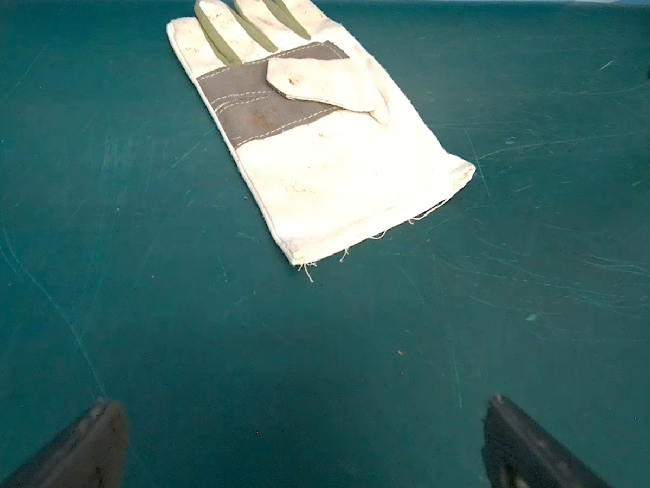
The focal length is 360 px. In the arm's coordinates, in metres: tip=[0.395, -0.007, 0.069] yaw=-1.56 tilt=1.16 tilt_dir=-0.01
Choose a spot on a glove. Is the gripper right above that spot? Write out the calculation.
Glove: at (315, 127)
Spot straight below the gripper: (298, 436)
Error right in the picture ≈ 0.010 m
Error up in the picture ≈ 0.158 m
Picture right, in the arm's axes = (cos(yaw), sin(yaw)) = (cos(-1.56), sin(-1.56)) = (0.011, -1.000)
Picture up, in the arm's axes = (-sin(yaw), cos(yaw)) = (1.000, 0.011)
Move = error right × picture right + error up × picture up = 0.010 × (0.011, -1.000) + 0.158 × (1.000, 0.011) = (0.158, -0.008) m
Goal = tip + move = (0.395, -0.007) + (0.158, -0.008) = (0.553, -0.015) m
Distance to move = √(0.158² + (-0.008)²) = 0.158 m
Lined up (within 0.02 m)? 0.158 ≥ 0.02, so no
